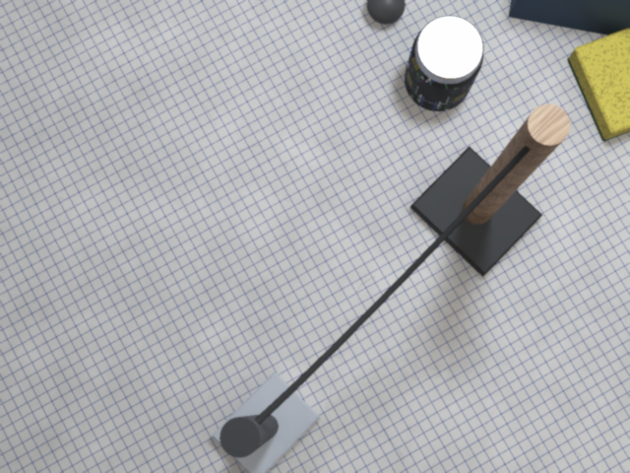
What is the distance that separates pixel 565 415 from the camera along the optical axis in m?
1.021

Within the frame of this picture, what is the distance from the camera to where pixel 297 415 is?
1.004 metres

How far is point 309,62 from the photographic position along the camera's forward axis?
1078mm

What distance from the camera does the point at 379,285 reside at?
1.040 m

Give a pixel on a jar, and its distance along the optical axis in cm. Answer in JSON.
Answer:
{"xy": [443, 63], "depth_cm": 97.2}

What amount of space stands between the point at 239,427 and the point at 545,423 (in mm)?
483

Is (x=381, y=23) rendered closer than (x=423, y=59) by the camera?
No

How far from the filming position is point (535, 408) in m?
1.021

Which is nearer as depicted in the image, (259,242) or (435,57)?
(435,57)

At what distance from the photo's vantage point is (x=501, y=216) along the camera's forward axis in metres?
1.037

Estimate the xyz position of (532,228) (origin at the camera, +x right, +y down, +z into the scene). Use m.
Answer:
(0.219, -0.008, 1.051)

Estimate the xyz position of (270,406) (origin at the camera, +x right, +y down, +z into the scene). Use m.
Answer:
(-0.030, 0.112, 0.685)

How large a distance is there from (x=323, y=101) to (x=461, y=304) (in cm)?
25.0

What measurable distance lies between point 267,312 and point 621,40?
1.472ft

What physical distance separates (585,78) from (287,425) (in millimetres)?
455

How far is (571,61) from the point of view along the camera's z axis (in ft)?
3.504

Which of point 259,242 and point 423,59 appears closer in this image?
point 423,59

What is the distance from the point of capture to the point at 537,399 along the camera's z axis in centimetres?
102.3
